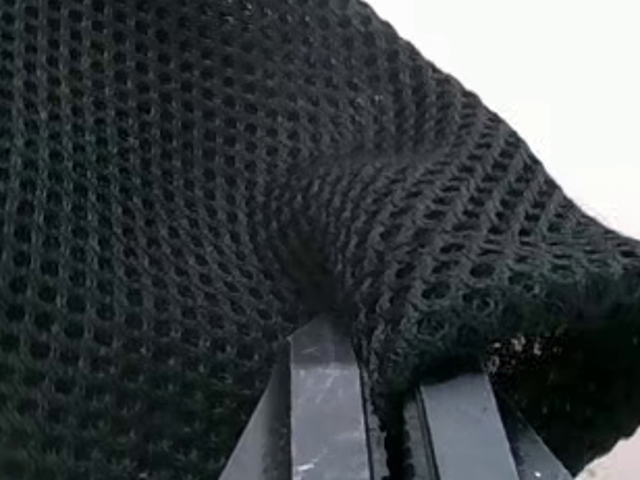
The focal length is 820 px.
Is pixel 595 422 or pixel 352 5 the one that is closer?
pixel 595 422

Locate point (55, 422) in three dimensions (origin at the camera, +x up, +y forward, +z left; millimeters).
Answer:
(-21, 94, 31)

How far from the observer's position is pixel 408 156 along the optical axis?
0.107m

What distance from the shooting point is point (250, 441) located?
67 mm

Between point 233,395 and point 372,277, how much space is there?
0.028 metres

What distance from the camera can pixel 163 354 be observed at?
99 millimetres

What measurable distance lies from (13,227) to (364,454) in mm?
59

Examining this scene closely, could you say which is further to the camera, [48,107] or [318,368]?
[48,107]

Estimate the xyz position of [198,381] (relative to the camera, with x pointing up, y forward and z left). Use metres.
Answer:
(-0.017, 0.097, 0.015)

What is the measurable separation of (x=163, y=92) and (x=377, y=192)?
41 mm

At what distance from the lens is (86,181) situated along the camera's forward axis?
4.27 inches

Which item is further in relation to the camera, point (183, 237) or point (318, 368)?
point (183, 237)

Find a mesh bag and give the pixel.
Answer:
(15, 185)

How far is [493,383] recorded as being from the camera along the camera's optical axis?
0.242ft

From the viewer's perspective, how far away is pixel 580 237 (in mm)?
86

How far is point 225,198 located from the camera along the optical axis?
0.375ft

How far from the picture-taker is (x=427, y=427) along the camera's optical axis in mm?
68

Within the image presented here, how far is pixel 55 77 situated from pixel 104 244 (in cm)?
2.6
